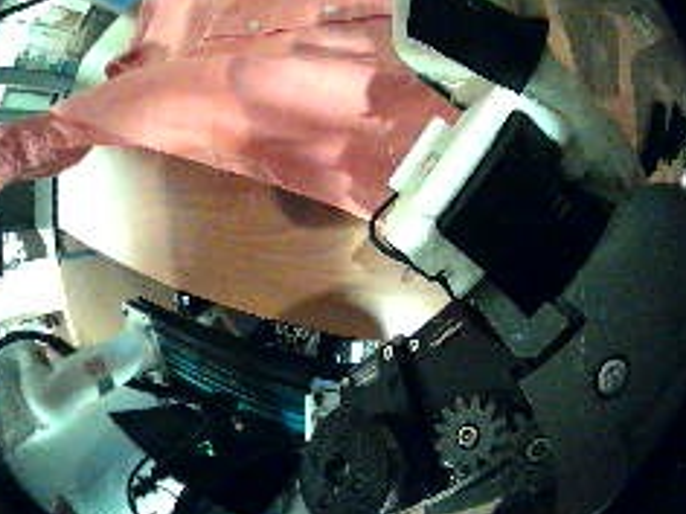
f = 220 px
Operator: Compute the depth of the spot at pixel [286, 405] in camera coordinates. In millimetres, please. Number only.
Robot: 310
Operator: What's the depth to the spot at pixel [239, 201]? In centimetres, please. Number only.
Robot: 18.2
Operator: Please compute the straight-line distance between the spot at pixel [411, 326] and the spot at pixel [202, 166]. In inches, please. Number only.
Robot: 9.7
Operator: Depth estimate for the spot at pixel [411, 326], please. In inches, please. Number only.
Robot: 7.0
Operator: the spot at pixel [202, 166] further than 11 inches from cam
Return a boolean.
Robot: false
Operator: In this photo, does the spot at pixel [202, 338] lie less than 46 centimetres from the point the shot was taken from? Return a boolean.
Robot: true
